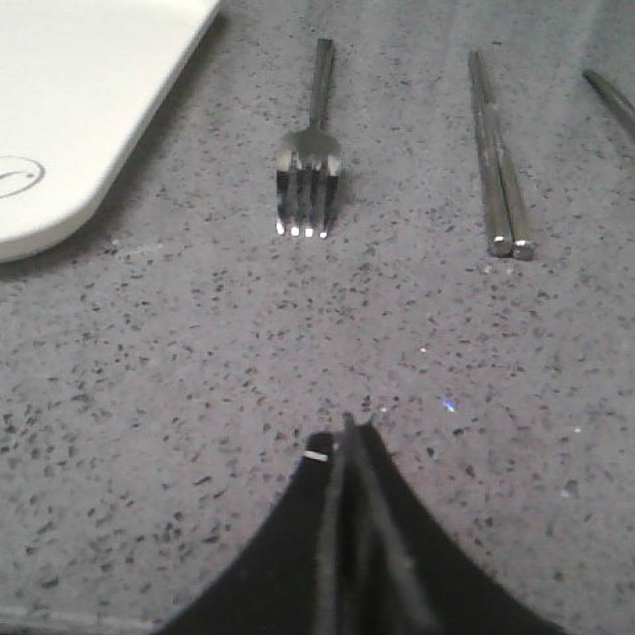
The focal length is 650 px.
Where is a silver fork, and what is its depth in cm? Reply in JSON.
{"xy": [310, 152], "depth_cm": 23.5}
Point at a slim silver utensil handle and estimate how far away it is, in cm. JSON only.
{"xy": [326, 45], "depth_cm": 35.1}
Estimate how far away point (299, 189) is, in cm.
22.6
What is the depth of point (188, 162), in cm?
24.9
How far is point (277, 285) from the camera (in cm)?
19.9
